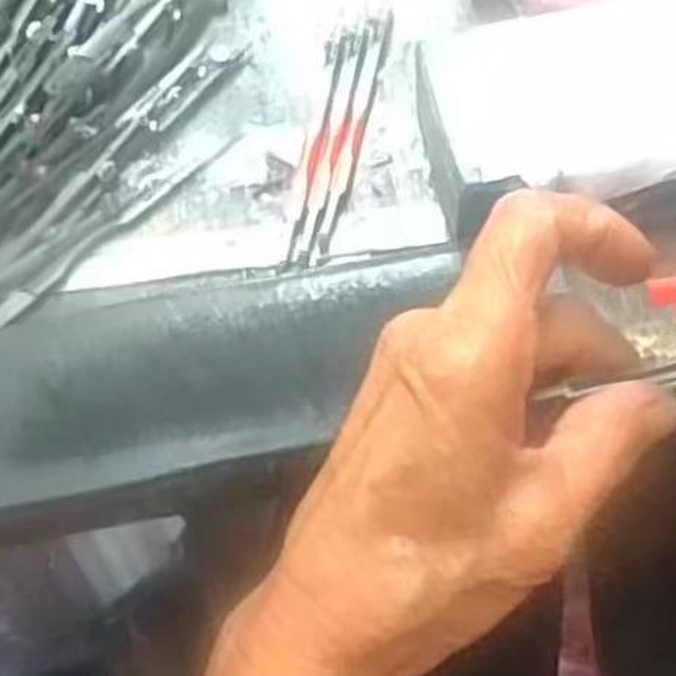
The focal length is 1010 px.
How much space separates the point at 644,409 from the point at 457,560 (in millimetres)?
64

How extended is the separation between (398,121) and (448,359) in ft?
0.577

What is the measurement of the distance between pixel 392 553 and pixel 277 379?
116 mm

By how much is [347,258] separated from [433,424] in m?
0.140

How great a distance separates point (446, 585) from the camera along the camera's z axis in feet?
0.694

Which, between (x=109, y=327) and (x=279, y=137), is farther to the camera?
(x=279, y=137)

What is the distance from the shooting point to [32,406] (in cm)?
32.4

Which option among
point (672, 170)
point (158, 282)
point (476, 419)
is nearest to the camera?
point (476, 419)

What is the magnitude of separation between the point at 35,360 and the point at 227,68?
130 millimetres

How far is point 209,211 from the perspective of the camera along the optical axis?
14.07 inches

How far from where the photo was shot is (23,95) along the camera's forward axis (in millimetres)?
354

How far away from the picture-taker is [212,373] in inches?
12.58

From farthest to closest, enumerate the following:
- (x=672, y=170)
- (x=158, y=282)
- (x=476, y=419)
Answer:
(x=158, y=282), (x=672, y=170), (x=476, y=419)

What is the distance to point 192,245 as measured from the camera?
35.2cm

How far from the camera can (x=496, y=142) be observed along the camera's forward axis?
0.310m

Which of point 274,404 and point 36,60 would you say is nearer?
point 274,404

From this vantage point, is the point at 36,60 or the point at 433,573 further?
the point at 36,60

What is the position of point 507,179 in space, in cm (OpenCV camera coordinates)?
(5.2, -4.9, 30.4)

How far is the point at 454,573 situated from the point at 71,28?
25.2 cm

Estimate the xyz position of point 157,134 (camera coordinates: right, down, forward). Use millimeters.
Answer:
(-65, -74, 362)

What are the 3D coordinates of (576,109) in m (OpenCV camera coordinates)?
(0.076, -0.073, 0.314)

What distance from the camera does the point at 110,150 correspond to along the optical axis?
1.165 ft

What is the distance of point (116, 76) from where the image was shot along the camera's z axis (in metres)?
0.364
